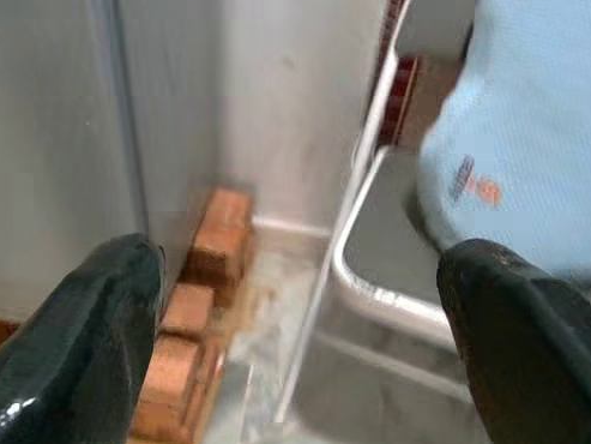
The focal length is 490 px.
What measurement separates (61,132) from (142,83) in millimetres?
117

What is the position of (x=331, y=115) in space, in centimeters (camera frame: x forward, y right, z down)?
(99.4, 7.0, -21.5)

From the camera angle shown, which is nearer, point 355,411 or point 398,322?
point 398,322

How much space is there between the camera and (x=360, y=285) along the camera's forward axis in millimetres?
638

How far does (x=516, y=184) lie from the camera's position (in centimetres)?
64.8

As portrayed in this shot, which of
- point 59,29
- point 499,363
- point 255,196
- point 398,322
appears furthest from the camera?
point 255,196

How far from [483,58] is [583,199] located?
0.737 feet

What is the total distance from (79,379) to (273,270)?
1.146 meters

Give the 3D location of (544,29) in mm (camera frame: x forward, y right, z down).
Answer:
(636, 314, -243)

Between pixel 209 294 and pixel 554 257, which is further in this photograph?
pixel 209 294

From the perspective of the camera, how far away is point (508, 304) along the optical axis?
0.252 ft

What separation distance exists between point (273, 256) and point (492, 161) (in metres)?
0.682

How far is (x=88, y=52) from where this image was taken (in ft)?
1.471

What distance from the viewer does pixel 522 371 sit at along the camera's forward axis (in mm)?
73

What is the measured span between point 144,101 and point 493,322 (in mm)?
570

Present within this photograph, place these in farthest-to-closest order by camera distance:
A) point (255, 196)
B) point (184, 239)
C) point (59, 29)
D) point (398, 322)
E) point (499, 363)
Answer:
point (255, 196)
point (184, 239)
point (398, 322)
point (59, 29)
point (499, 363)

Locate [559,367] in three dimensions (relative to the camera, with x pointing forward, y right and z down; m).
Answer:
(0.065, 0.034, 0.019)

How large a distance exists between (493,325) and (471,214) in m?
0.604

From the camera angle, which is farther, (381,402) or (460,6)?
(381,402)

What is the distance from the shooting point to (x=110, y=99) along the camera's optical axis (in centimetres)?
49.2

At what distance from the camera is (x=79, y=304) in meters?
0.067

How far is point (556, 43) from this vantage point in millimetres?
635

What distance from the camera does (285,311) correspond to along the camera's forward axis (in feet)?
3.653
